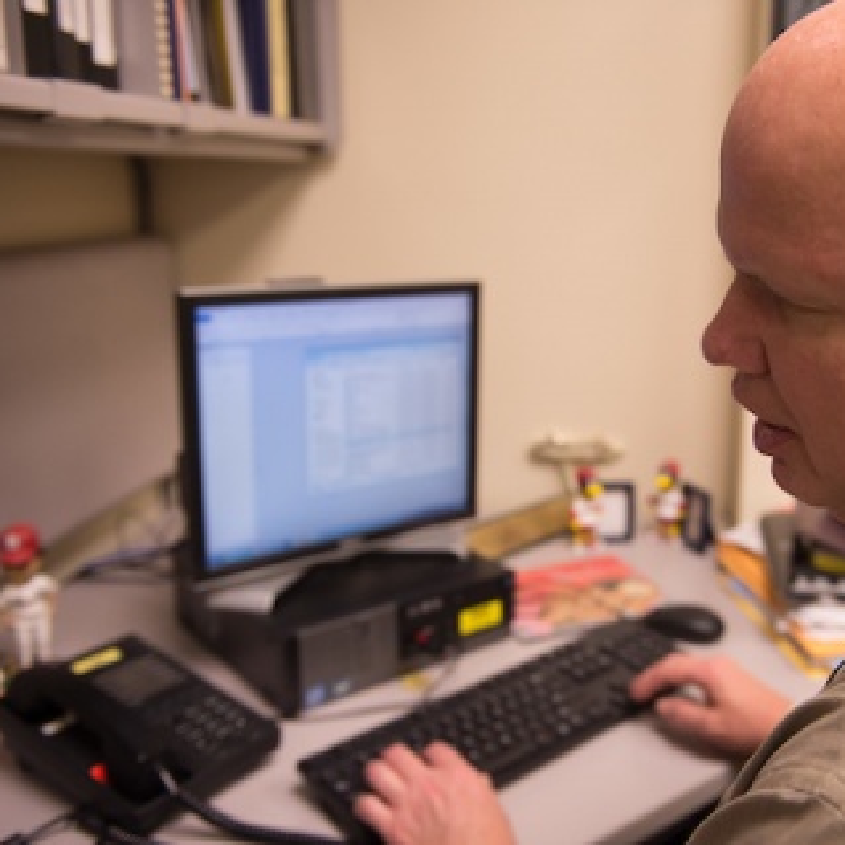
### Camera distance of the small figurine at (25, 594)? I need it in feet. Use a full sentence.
The distance between the lens and the small figurine at (25, 594) is 4.0 feet.

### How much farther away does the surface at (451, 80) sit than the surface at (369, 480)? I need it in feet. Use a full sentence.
Relative to the camera, the surface at (451, 80) is deeper than the surface at (369, 480) by 0.8 feet.

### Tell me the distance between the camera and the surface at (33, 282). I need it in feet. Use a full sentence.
From the lens, the surface at (33, 282) is about 4.5 feet away.

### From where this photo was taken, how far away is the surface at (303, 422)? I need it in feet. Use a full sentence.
The surface at (303, 422) appears at a camera distance of 4.1 feet.

